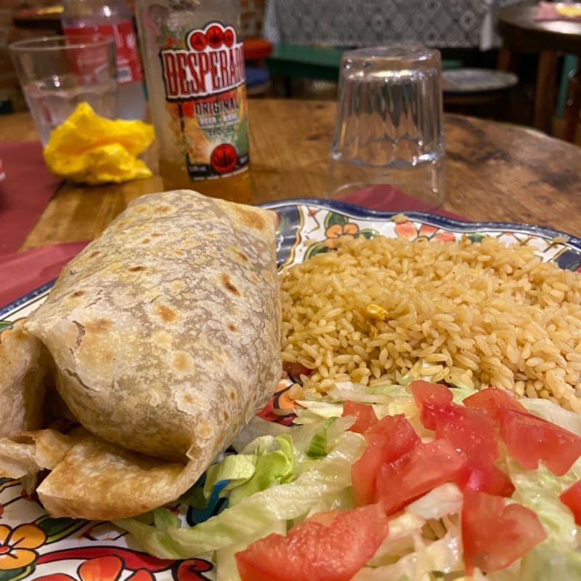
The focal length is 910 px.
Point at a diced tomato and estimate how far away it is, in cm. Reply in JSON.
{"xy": [417, 473], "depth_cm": 29.6}
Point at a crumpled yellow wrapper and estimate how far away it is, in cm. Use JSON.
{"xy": [98, 149], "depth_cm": 52.1}
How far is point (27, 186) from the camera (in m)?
0.53
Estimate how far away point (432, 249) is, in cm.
40.8
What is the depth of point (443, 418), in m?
0.31
